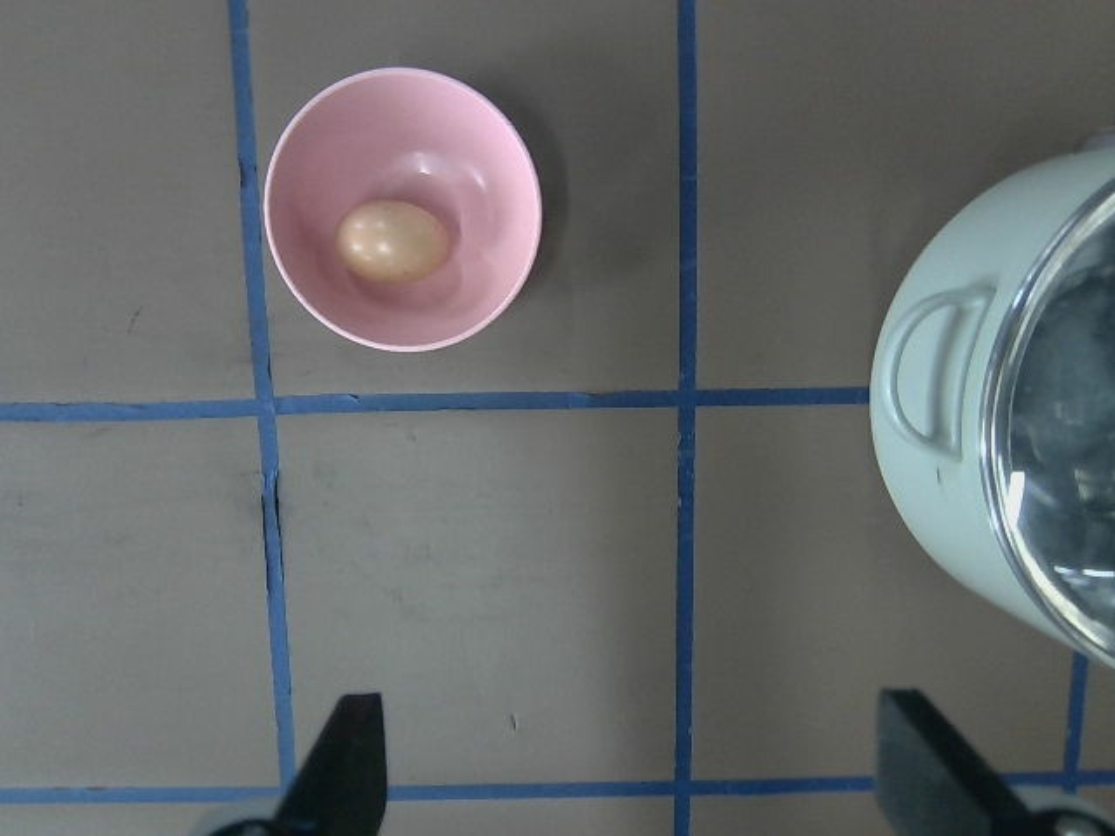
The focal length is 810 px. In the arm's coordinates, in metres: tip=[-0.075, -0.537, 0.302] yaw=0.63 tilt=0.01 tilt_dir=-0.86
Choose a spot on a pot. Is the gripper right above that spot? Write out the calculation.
Pot: pixel (993, 373)
Spot straight below the gripper: (583, 457)
Offset right in the image ≈ 0.164 m
Offset up in the image ≈ 0.055 m
Image right, in the arm's axes = (cos(yaw), sin(yaw)) = (cos(0.63), sin(0.63)) = (0.808, 0.589)
Image up, in the arm's axes = (-sin(yaw), cos(yaw)) = (-0.589, 0.808)
Move = offset right · image right + offset up · image up = 0.164 · (0.808, 0.589) + 0.055 · (-0.589, 0.808) = (0.100, 0.141) m
Goal = tip + move = (-0.075, -0.537) + (0.100, 0.141) = (0.025, -0.396) m
Distance to move = √(0.100² + 0.141²) = 0.173 m
Lined up (within 0.02 m)? 0.173 ≥ 0.02, so no
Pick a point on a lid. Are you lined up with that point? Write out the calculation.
Lid: pixel (1051, 382)
Spot straight below the gripper: (583, 457)
Offset right in the image ≈ 0.243 m
Offset up in the image ≈ 0.044 m
Image right, in the arm's axes = (cos(yaw), sin(yaw)) = (cos(0.63), sin(0.63)) = (0.808, 0.589)
Image up, in the arm's axes = (-sin(yaw), cos(yaw)) = (-0.589, 0.808)
Move = offset right · image right + offset up · image up = 0.243 · (0.808, 0.589) + 0.044 · (-0.589, 0.808) = (0.170, 0.179) m
Goal = tip + move = (-0.075, -0.537) + (0.170, 0.179) = (0.095, -0.358) m
Distance to move = √(0.170² + 0.179²) = 0.247 m
Lined up (within 0.02 m)? 0.247 ≥ 0.02, so no
